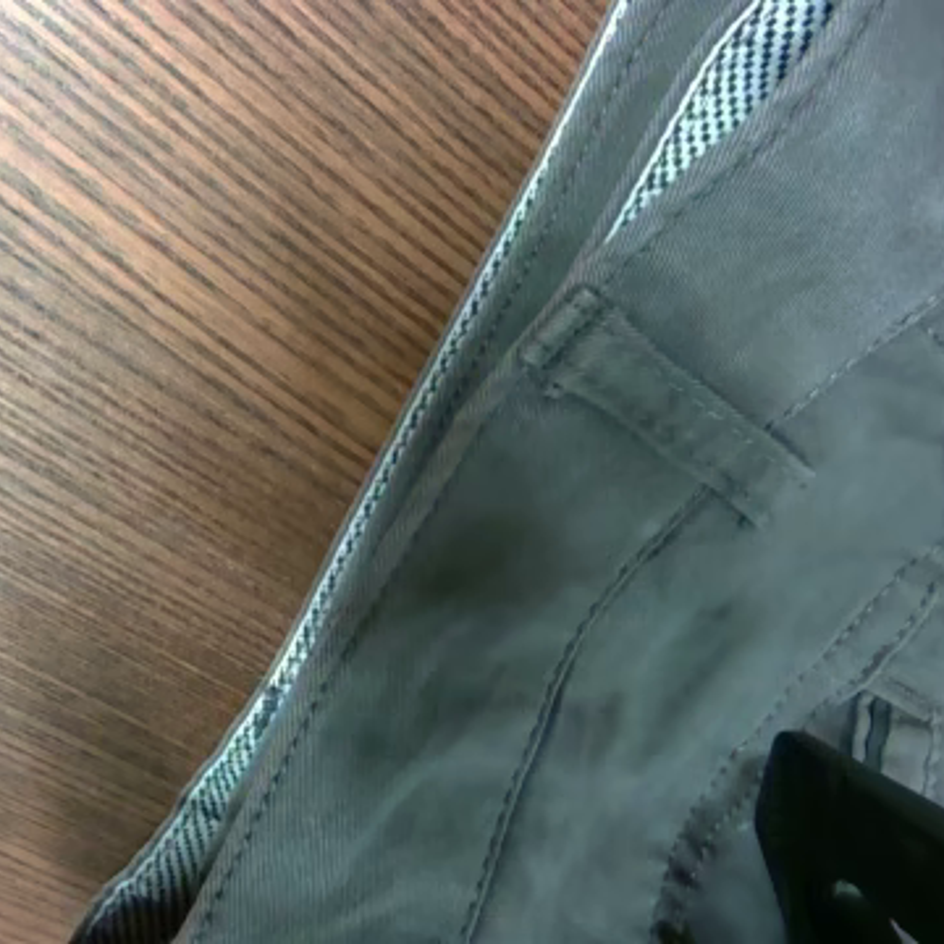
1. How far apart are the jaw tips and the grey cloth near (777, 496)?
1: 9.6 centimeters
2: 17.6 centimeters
1: 9.6 centimeters
